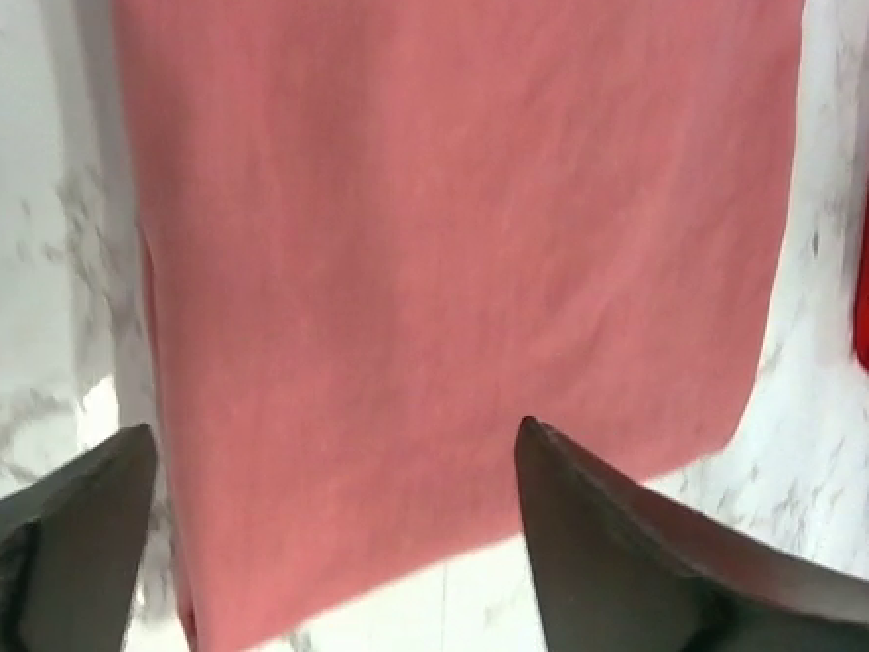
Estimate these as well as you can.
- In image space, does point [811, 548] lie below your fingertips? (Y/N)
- Y.
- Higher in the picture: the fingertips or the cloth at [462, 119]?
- In the picture, the cloth at [462, 119] appears higher than the fingertips.
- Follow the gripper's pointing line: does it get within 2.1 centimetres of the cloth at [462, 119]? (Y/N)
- N
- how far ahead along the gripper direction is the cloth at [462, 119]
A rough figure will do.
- About 11 centimetres along the axis.
